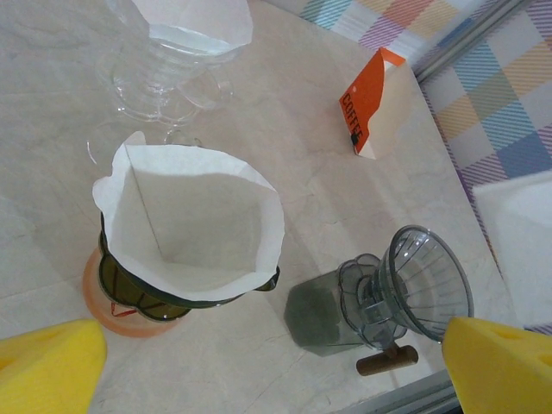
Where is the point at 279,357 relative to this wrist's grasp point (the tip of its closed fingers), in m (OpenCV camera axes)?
(0.008, 0.130, 0.282)

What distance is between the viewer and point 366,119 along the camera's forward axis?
0.576 m

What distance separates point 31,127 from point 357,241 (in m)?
0.436

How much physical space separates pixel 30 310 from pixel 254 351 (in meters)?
0.213

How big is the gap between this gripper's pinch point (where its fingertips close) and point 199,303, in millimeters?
89

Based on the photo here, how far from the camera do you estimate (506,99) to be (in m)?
0.774

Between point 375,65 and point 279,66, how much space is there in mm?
164

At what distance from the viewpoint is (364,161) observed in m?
0.616

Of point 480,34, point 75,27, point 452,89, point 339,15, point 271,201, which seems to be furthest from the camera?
point 452,89

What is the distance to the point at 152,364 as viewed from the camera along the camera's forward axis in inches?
12.06

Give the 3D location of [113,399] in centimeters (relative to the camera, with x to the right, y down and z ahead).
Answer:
(-13.2, 16.0, 28.1)

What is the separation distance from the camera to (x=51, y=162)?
0.331 m

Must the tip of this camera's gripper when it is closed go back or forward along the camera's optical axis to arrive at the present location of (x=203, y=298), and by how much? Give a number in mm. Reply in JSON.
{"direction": "forward", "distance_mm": 80}

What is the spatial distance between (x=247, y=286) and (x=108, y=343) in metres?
0.184

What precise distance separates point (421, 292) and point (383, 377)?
0.174 m

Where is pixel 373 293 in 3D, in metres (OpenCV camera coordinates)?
(0.090, 0.075, 0.296)

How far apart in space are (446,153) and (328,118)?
382 mm

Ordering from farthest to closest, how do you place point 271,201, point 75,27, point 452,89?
point 452,89 > point 75,27 > point 271,201

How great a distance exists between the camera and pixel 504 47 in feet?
2.578

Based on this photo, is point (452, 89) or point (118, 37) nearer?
point (118, 37)

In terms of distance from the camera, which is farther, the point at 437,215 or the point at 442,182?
the point at 442,182

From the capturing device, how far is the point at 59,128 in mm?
349

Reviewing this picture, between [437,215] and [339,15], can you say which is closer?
[437,215]

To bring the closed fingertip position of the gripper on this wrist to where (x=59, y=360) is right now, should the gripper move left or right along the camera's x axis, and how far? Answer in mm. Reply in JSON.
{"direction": "left", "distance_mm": 48}

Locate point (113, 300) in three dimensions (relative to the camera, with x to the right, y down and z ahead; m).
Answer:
(-0.108, 0.063, 0.230)

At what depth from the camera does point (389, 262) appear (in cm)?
27.8

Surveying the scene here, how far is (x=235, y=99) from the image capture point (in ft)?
1.655
